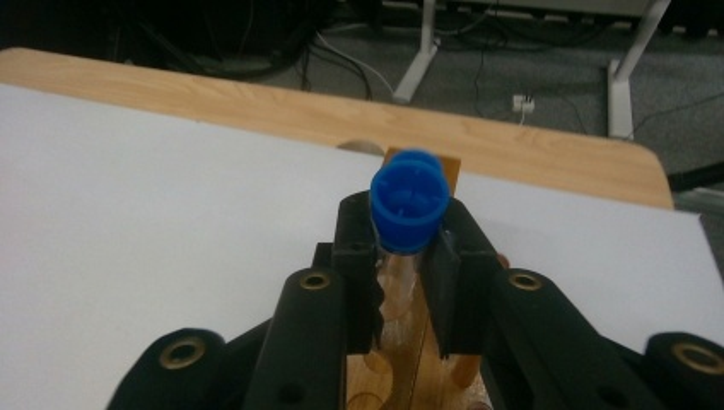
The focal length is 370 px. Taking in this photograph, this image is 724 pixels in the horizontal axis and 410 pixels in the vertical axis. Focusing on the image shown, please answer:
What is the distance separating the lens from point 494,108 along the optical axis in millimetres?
1371

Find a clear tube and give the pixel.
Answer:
(397,286)

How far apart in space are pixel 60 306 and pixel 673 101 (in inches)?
70.73

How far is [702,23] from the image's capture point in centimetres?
154.8

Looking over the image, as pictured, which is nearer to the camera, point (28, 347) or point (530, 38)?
point (28, 347)

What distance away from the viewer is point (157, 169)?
305mm

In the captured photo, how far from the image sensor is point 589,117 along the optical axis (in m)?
1.316

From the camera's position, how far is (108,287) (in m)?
0.235

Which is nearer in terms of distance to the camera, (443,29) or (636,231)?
(636,231)

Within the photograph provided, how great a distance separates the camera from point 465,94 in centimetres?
143.5

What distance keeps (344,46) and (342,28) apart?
186 mm

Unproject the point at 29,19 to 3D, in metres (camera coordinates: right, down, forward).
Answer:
(-0.994, -0.554, 1.110)

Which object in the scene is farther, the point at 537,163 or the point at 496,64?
the point at 496,64

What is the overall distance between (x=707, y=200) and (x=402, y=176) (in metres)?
1.414

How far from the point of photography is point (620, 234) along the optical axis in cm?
24.1

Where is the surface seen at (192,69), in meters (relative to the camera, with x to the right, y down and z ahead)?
(-0.656, -0.524, 1.432)

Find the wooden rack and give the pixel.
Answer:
(393, 366)

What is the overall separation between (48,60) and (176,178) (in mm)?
363

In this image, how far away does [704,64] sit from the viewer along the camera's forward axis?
1.490 metres
